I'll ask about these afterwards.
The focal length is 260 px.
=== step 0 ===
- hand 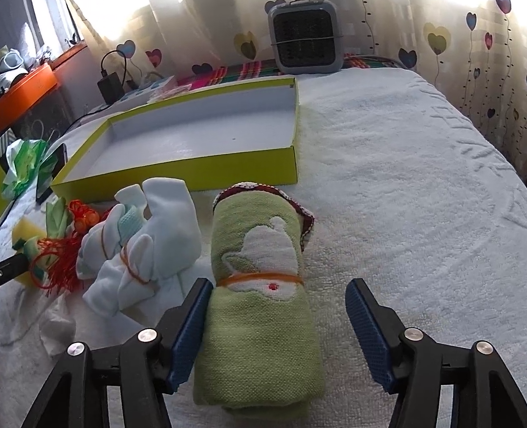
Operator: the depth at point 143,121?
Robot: 12.5 inches.
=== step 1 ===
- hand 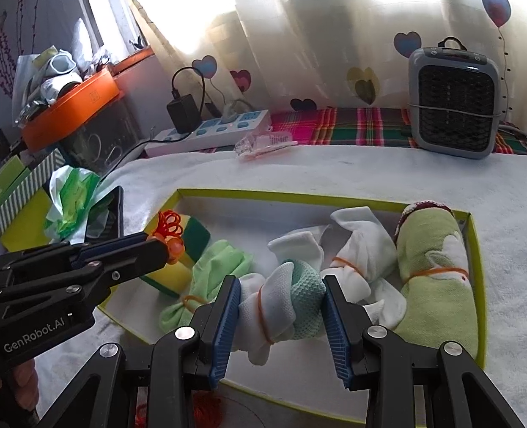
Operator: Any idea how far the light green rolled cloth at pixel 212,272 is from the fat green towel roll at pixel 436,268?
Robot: 6.1 inches.
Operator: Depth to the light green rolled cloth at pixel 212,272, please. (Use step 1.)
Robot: 7.5 inches.
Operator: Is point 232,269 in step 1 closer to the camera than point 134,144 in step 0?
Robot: Yes.
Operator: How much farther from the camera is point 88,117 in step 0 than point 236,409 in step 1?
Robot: 13.7 inches.
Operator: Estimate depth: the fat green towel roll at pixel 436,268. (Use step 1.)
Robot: 4.8 inches.
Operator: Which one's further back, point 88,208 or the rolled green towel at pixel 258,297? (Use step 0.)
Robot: Point 88,208.
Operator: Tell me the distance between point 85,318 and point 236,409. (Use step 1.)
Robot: 4.4 inches.
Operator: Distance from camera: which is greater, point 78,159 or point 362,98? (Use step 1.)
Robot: Point 78,159.
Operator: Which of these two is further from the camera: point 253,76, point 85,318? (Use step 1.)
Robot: Point 253,76.
